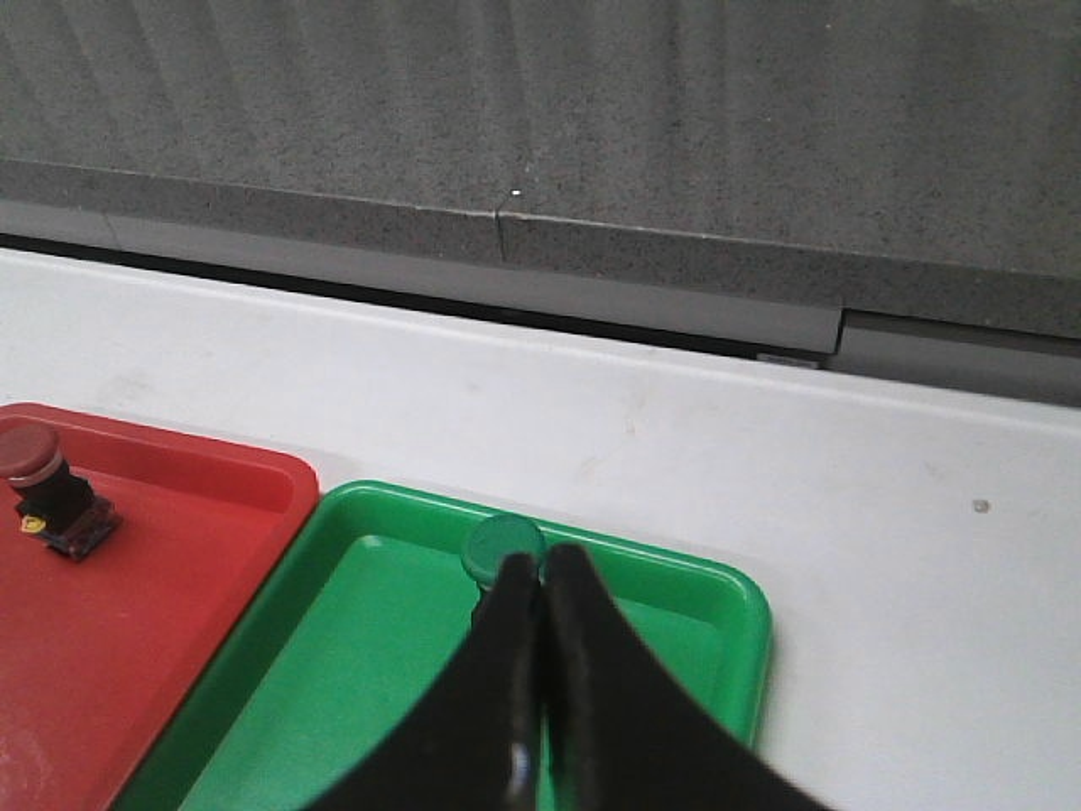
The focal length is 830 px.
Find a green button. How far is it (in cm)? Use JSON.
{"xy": [500, 536], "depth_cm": 37.2}
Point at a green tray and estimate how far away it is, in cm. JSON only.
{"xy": [358, 617], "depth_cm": 43.8}
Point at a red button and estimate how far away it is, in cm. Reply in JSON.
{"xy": [27, 446], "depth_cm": 45.2}
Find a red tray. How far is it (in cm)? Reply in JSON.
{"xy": [110, 634], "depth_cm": 44.2}
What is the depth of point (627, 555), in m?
0.423
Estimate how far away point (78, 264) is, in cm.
72.5
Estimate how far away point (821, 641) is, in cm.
40.9
